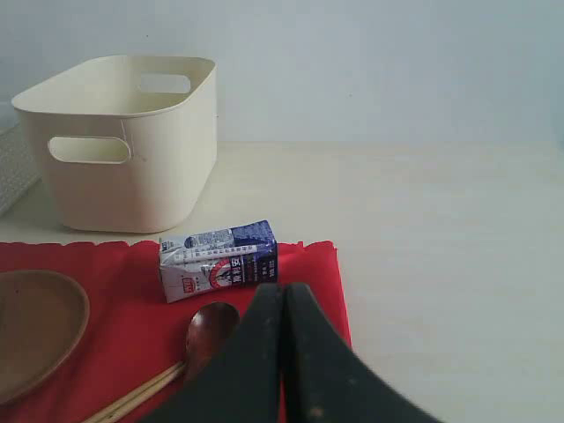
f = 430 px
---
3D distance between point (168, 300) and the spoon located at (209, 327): 2 inches
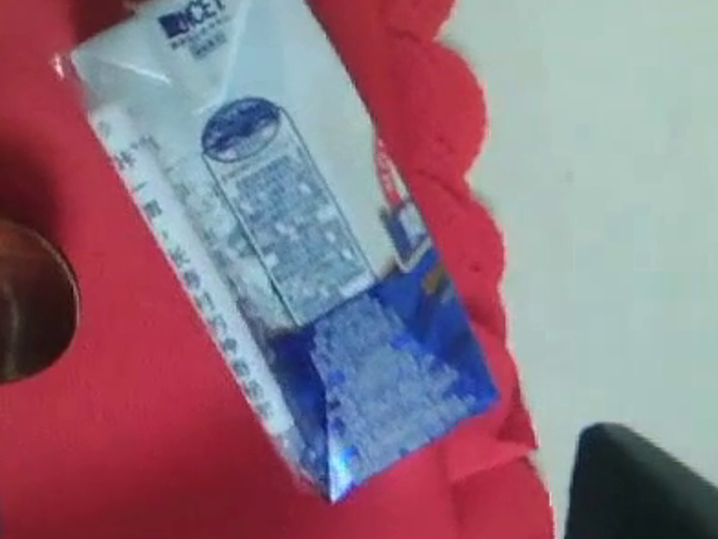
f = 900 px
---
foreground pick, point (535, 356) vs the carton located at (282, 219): the carton located at (282, 219)
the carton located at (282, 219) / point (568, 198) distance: 4 inches
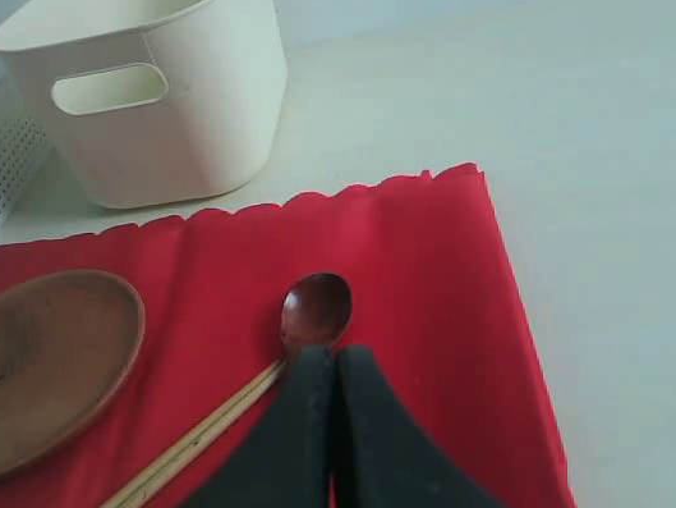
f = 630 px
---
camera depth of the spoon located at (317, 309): 14 inches
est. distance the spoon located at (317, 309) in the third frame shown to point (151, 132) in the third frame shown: 7 inches
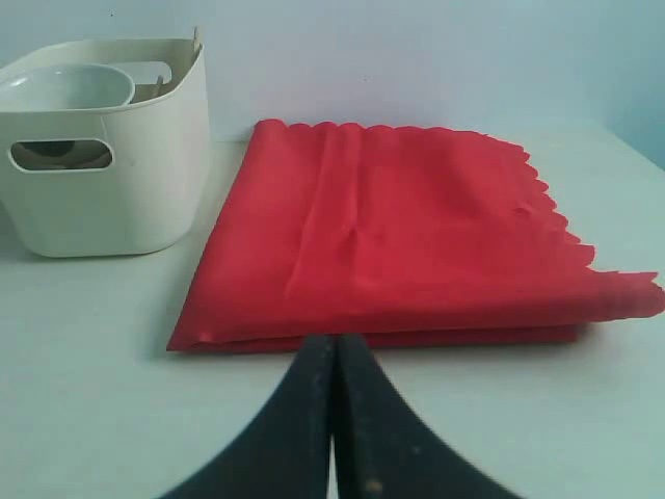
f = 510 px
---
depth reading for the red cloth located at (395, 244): 18 inches
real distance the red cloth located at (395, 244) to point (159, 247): 9 inches
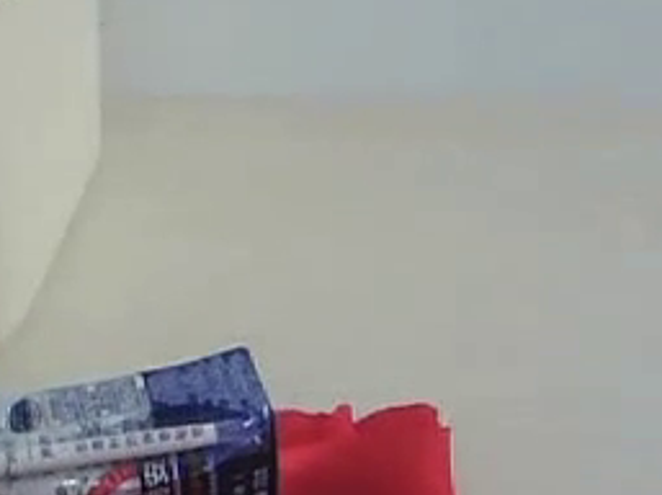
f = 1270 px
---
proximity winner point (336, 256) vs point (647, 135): point (336, 256)
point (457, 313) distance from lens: 21 inches
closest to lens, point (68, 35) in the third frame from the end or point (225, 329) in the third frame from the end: point (225, 329) in the third frame from the end
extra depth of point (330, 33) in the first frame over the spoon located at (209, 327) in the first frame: 10 inches
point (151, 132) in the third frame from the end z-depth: 17 inches
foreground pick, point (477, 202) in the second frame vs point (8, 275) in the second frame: point (8, 275) in the second frame
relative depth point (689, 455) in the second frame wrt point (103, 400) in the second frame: 2 inches
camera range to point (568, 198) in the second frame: 9 inches
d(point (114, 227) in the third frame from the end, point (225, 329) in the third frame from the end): 7 inches
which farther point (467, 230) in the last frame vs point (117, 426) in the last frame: point (467, 230) in the last frame
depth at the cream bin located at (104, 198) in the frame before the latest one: 17 inches
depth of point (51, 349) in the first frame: 13 inches
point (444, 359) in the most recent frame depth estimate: 20 inches
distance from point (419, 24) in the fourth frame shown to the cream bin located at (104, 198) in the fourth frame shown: 16 inches
